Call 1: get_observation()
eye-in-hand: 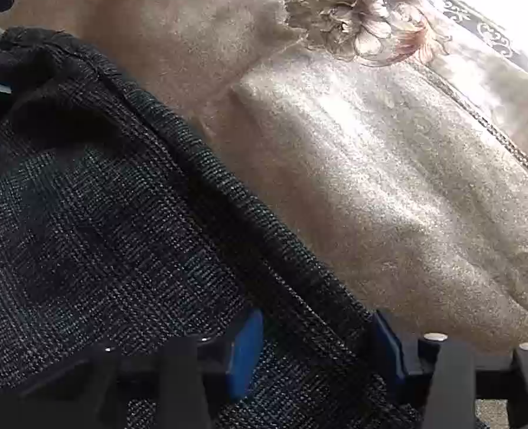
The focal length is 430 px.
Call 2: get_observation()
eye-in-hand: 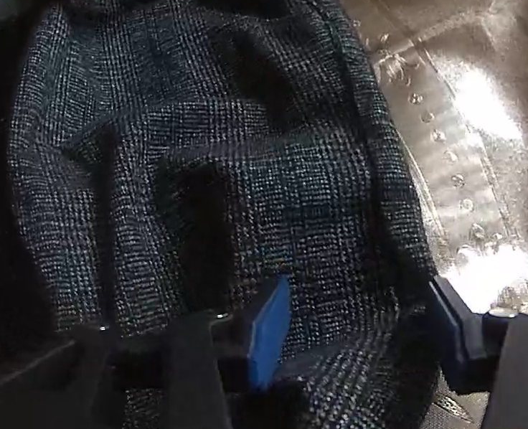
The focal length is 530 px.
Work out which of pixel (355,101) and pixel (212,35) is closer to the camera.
pixel (355,101)
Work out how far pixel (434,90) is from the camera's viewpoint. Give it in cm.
20.3
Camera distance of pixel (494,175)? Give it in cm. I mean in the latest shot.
18.7
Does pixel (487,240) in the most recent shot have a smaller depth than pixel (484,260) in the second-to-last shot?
No.
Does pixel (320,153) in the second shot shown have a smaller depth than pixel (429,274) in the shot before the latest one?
No.
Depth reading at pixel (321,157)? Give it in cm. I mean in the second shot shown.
17.4
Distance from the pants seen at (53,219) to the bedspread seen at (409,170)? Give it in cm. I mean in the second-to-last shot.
14.1
